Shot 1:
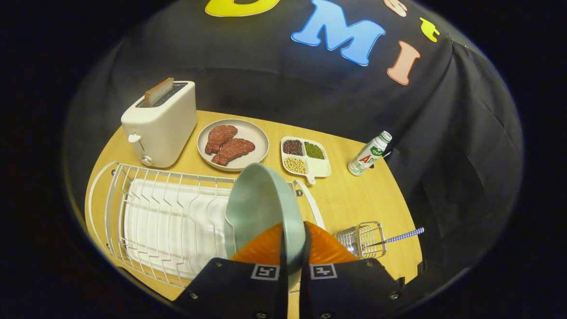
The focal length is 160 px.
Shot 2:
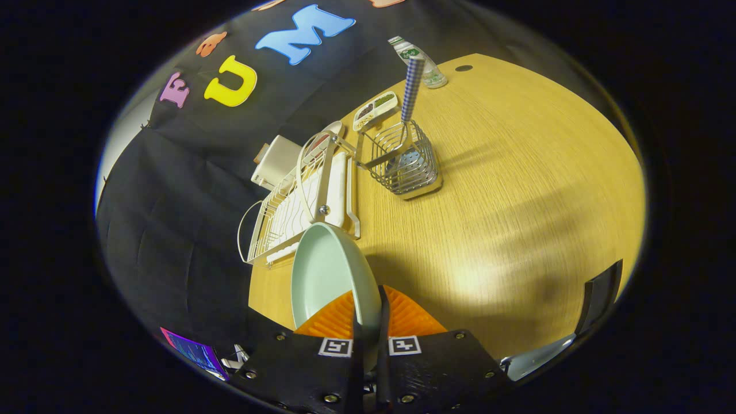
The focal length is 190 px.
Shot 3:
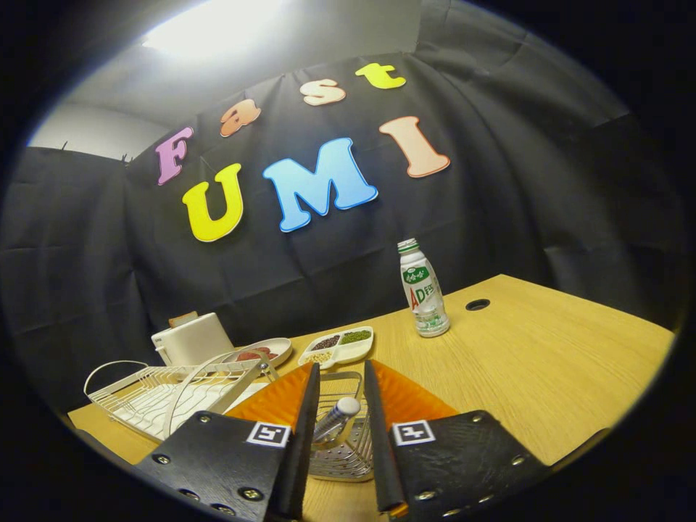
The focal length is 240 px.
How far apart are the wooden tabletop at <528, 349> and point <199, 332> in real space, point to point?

~68.7 centimeters

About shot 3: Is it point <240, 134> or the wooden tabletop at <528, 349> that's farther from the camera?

point <240, 134>

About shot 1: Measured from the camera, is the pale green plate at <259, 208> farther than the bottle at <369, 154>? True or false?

false

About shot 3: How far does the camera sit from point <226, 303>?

~77.3 centimeters

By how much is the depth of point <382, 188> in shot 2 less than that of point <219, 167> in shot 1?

4.7 centimeters

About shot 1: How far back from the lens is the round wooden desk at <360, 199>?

~41.6 centimeters

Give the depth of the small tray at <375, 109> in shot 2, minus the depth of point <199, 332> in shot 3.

-7.4 centimeters

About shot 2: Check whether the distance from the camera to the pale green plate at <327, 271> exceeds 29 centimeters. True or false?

false

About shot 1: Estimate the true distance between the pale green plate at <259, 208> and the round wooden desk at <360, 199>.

~34.1 centimeters

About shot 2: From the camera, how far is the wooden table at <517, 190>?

~15.9 centimeters

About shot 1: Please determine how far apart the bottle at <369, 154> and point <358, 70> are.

~40.9 centimeters

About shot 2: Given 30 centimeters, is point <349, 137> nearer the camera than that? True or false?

false

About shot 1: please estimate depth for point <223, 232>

~25.4 centimeters

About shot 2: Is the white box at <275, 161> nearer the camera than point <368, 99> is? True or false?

true

